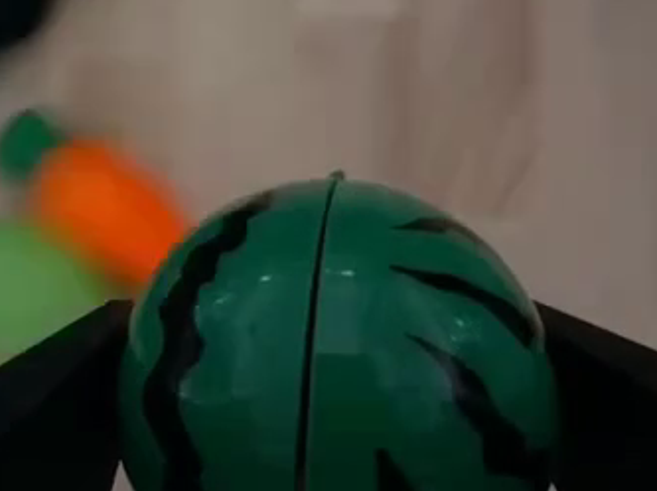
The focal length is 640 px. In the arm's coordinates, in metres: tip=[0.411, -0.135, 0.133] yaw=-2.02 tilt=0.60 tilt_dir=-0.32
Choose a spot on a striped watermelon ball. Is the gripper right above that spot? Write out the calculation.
Striped watermelon ball: pixel (336, 381)
Where the gripper would land: (326, 337)
Offset right in the image ≈ 0.001 m
Offset up in the image ≈ -0.007 m
Image right, in the arm's axes = (cos(yaw), sin(yaw)) = (cos(-2.02), sin(-2.02)) = (-0.434, -0.901)
Image up, in the arm's axes = (-sin(yaw), cos(yaw)) = (0.901, -0.434)
Move = offset right × image right + offset up × image up = 0.001 × (-0.434, -0.901) + (-0.007) × (0.901, -0.434) = (-0.007, 0.002) m
Target = tip + move = (0.411, -0.135) + (-0.007, 0.002) = (0.404, -0.133) m
Distance to move = √((-0.007)² + 0.002²) = 0.007 m
Lined up (within 0.02 m)? 0.007 < 0.02, so yes
